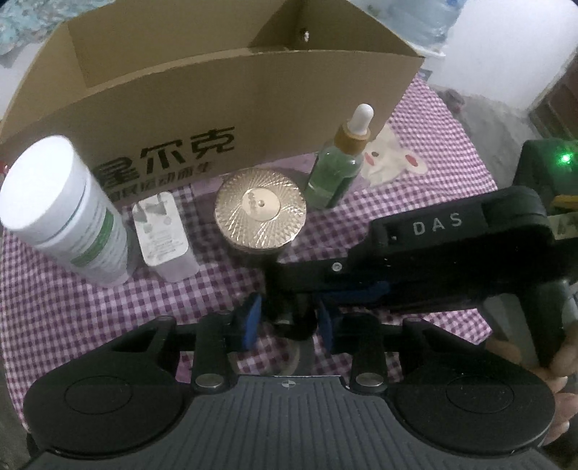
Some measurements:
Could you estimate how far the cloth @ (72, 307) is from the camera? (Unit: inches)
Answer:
About 5.7 inches from the camera.
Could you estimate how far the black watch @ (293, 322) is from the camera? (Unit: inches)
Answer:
About 5.7 inches from the camera.
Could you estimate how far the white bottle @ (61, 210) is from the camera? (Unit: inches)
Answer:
About 3.2 inches from the camera.
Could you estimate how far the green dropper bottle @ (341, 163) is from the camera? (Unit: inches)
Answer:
About 6.4 inches from the camera.
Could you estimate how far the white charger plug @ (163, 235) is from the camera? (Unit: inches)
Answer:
About 5.3 inches from the camera.
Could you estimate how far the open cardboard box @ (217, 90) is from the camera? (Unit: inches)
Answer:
About 5.1 inches from the camera.
